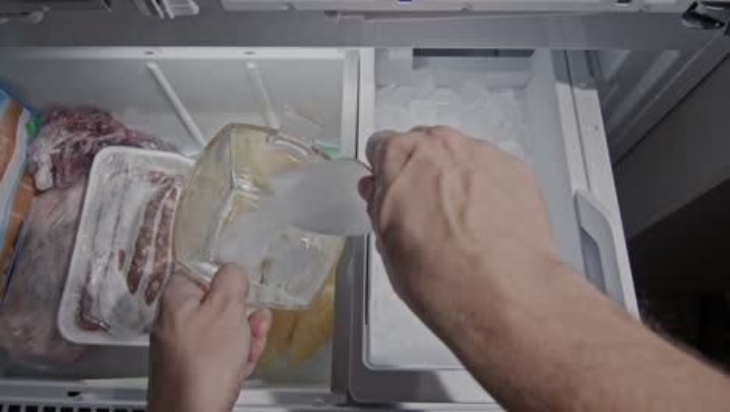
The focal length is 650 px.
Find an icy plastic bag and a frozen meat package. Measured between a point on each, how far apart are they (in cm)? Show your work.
Icy plastic bag: pixel (78, 144), depth ≈ 68.5 cm
Frozen meat package: pixel (122, 247), depth ≈ 63.6 cm
Offset in the image plane ≈ 12.4 cm
Depth offset = 68.5 - 63.6 = 4.9 cm
Straight-line distance = √(offset in the image plane² + depth offset²) = √(12.4² + 4.9²) = 13.3 cm
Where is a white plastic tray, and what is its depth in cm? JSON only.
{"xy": [91, 225], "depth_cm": 64.1}
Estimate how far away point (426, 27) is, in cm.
49.2
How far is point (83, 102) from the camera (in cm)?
70.5
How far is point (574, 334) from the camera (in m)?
0.38
